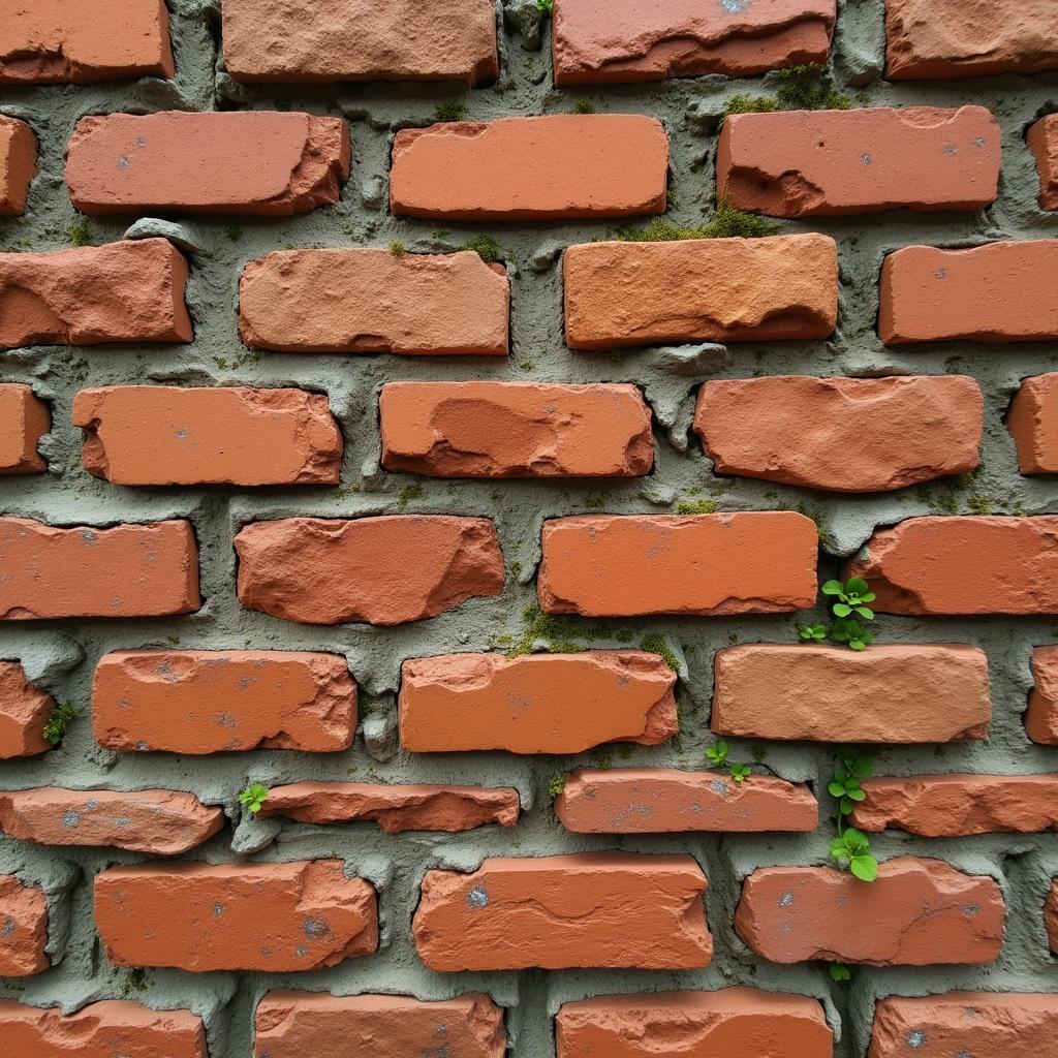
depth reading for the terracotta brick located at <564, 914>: 52.5 centimeters.
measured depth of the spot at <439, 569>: 52.3 centimeters.
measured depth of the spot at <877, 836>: 54.2 centimeters.
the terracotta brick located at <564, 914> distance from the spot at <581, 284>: 45.2 centimeters.
